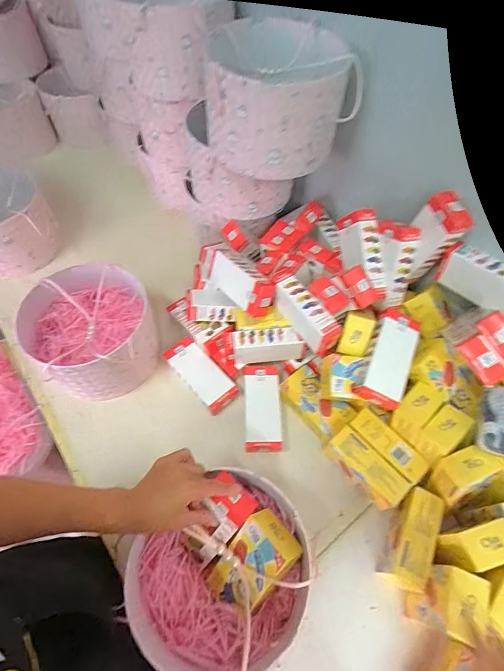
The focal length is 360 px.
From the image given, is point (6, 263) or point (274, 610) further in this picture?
point (6, 263)

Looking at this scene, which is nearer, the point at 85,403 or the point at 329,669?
the point at 329,669

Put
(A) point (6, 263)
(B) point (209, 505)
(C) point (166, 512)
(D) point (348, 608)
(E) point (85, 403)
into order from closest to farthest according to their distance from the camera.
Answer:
(C) point (166, 512) → (B) point (209, 505) → (D) point (348, 608) → (E) point (85, 403) → (A) point (6, 263)

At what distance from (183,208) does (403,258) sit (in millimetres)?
623

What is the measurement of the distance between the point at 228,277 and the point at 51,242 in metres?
0.491

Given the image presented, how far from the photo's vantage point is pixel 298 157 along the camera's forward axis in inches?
22.93

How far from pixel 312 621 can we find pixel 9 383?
741mm

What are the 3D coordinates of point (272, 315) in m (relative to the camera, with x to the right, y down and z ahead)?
(0.038, -0.037, 0.668)

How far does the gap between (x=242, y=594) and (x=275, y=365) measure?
373 mm

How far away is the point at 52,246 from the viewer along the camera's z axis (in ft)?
2.913

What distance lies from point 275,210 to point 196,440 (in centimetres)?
51.7

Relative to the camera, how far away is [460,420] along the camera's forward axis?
0.557m

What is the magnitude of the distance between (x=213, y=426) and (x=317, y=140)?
0.530 meters

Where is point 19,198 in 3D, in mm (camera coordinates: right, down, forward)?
(-589, -348, 903)

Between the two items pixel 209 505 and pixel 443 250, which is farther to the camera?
pixel 443 250

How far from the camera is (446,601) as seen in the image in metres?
0.431

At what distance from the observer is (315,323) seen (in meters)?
0.598

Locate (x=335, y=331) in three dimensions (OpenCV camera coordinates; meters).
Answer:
(0.139, -0.006, 0.591)

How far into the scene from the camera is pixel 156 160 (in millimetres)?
900

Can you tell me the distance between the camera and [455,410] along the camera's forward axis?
0.563 metres

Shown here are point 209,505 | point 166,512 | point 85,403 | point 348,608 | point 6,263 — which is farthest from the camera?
point 6,263

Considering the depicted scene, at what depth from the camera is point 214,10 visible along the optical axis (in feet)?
2.047

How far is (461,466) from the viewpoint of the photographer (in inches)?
20.31
